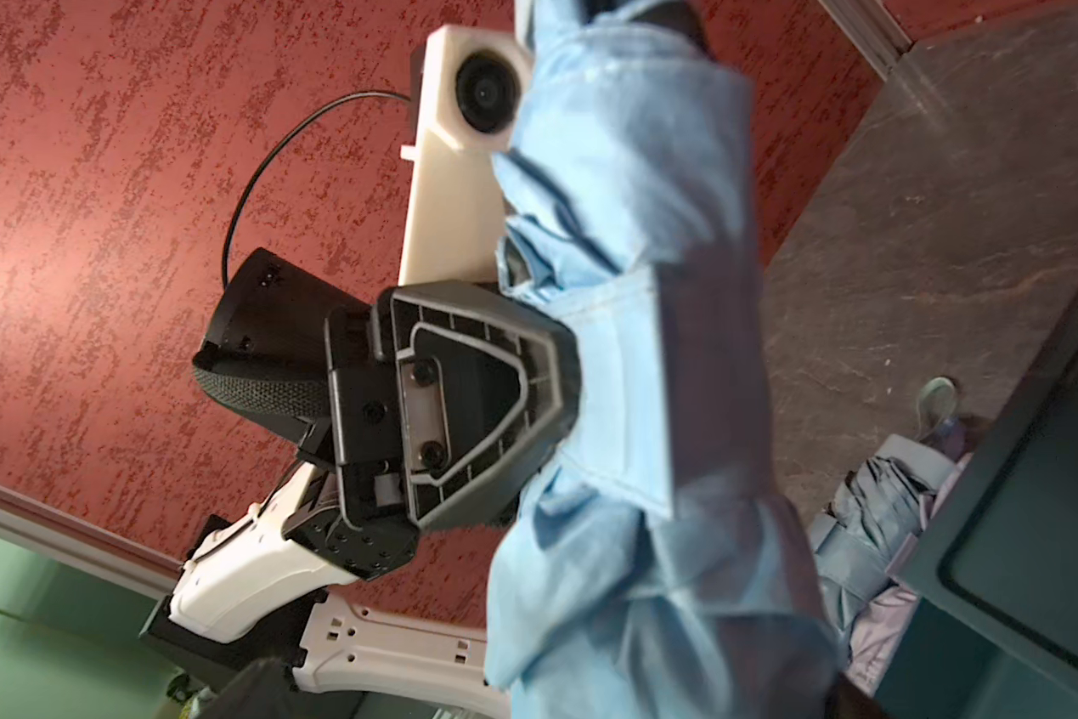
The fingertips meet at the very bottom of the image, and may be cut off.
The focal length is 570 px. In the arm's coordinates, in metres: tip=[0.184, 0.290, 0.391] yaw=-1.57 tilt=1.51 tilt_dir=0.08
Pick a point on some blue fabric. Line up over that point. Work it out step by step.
Blue fabric: pixel (661, 639)
Spot straight below the gripper: (533, 694)
Error right in the picture ≈ 0.029 m
Error up in the picture ≈ -0.006 m, ignoring height (the point only appears above the landing spot because of the viewpoint)
Picture right, in the arm's axes = (cos(yaw), sin(yaw)) = (cos(-1.57), sin(-1.57)) = (0.001, -1.000)
Picture up, in the arm's axes = (-sin(yaw), cos(yaw)) = (1.000, 0.001)
Move = error right × picture right + error up × picture up = 0.029 × (0.001, -1.000) + (-0.006) × (1.000, 0.001) = (-0.006, -0.029) m
New position = tip + move = (0.184, 0.290) + (-0.006, -0.029) = (0.178, 0.261) m
Length of the move = √((-0.006)² + (-0.029)²) = 0.030 m
Lined up to begin with (within 0.02 m)? 0.030 ≥ 0.02, so no
